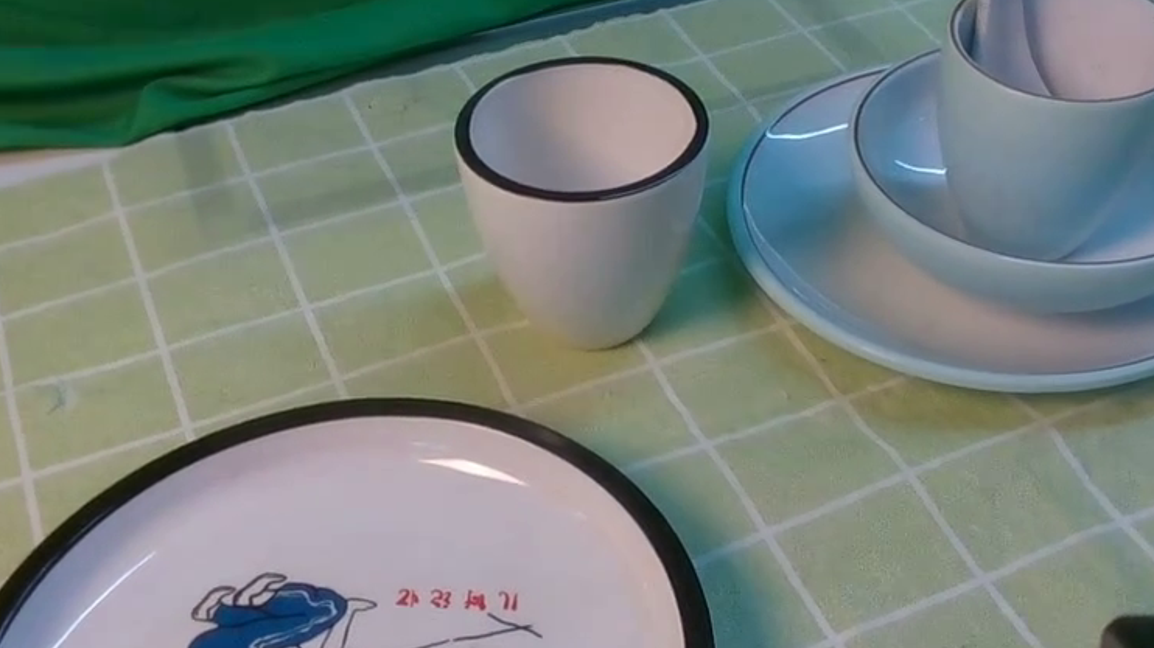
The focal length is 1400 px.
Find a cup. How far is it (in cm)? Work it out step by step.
Pixel: (580, 134)
Opposite edges: (581, 58), (581, 348)
Size in pixels = 348 − 58 = 290 px
Real size ≈ 9.2 cm
Distance from the camera = focal length × real size / size in pixels = 1400 × 9.2 / 290 = 44.4 cm
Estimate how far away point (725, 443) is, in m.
0.429
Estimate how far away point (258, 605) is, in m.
0.381
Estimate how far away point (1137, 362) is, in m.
0.426
